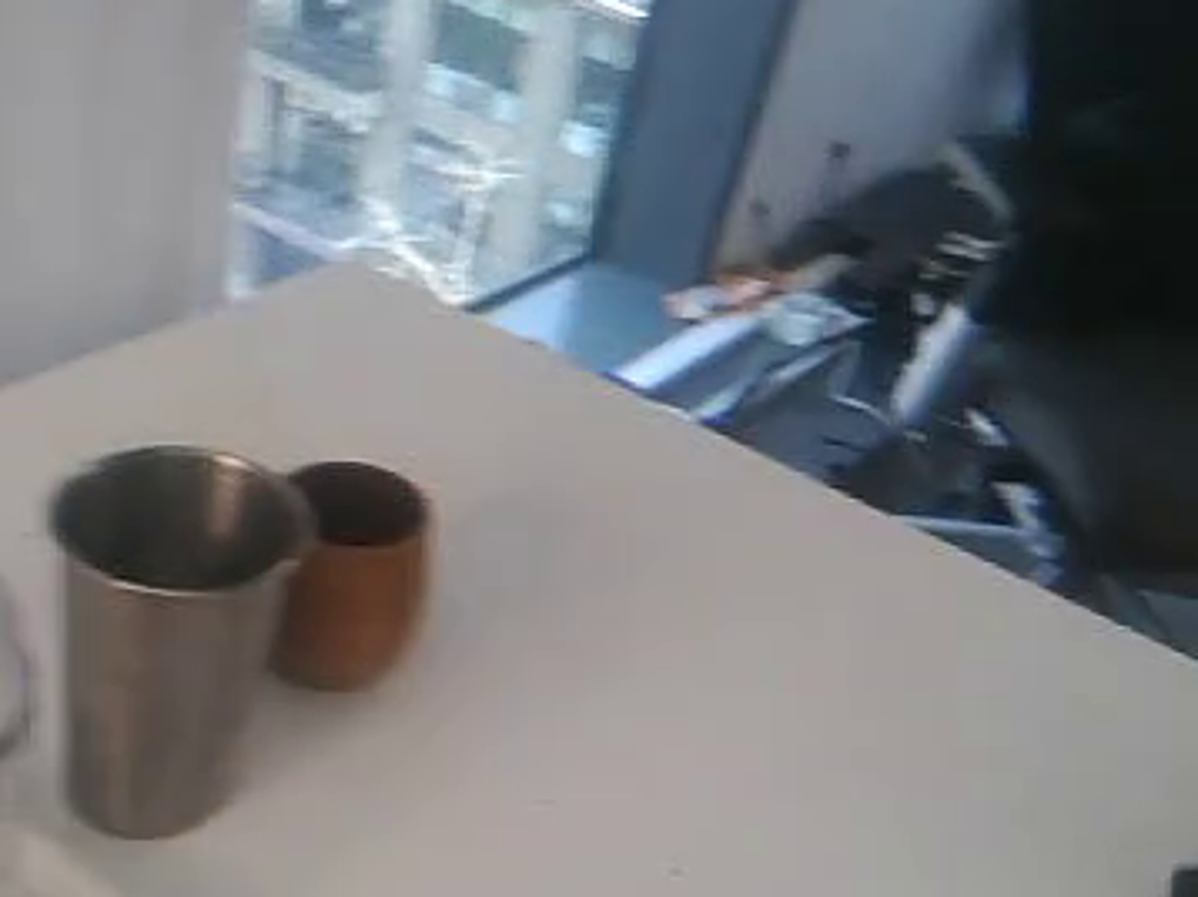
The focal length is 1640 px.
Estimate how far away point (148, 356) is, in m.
0.932
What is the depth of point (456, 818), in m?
0.644
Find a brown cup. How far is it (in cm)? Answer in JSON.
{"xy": [359, 587], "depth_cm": 65.3}
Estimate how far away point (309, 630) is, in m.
0.668
